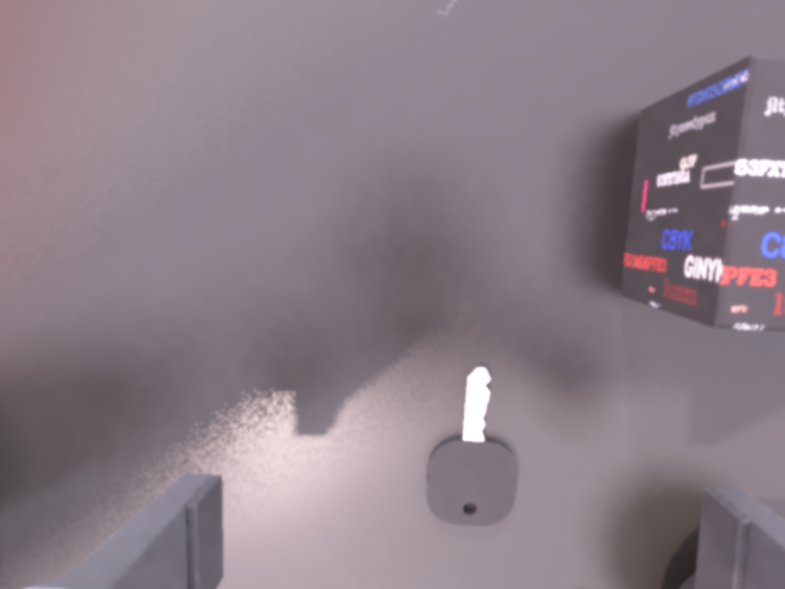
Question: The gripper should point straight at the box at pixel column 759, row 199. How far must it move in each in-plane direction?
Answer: Right: 5.5 cm and up: 6.9 cm

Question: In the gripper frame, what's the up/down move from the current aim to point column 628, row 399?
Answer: Up: 1.5 cm

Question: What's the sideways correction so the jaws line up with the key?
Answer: Right: 0.6 cm

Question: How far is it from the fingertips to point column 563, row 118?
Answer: 10.9 cm

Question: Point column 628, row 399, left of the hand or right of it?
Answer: Right

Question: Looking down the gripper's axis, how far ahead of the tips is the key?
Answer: 4.5 cm

